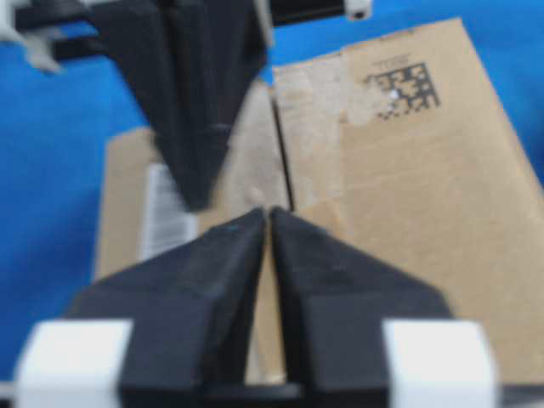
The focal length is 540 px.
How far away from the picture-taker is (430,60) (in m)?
0.255

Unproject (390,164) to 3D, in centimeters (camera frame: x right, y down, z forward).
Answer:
(5.4, -1.5, 22.8)

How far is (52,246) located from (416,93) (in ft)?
0.899

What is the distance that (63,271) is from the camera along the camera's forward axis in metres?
0.370

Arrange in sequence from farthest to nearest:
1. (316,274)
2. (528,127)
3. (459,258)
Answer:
(528,127), (459,258), (316,274)

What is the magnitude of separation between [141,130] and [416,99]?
145mm

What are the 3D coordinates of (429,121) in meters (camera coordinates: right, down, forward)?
(0.073, -0.034, 0.235)

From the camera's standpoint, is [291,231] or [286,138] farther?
[286,138]

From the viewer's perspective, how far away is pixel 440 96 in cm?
24.2

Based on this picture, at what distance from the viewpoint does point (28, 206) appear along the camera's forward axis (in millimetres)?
418

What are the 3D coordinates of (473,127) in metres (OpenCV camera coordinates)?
(0.089, -0.030, 0.227)

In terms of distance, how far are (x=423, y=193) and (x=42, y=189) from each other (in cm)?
31.5

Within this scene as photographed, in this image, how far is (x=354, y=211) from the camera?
0.721ft

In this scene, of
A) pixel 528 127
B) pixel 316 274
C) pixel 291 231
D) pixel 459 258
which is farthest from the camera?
pixel 528 127

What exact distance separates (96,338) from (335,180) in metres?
0.177

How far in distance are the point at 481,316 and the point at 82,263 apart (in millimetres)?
272

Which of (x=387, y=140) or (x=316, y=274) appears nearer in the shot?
(x=316, y=274)

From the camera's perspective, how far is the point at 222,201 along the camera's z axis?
0.798 feet

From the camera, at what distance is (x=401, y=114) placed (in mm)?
242

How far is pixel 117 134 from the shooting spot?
43.1 centimetres

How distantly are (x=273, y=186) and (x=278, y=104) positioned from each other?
0.050m

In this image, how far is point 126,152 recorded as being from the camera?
287 mm
